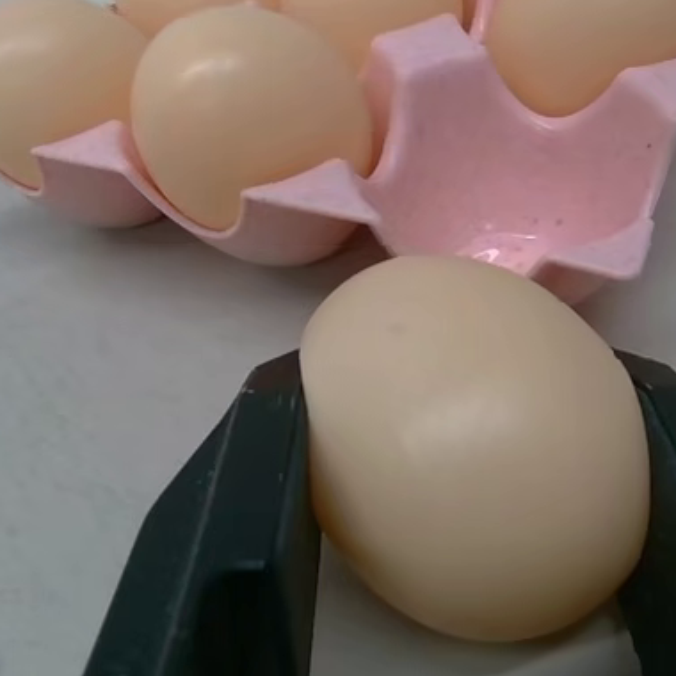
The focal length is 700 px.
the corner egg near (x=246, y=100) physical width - 0.037 m.
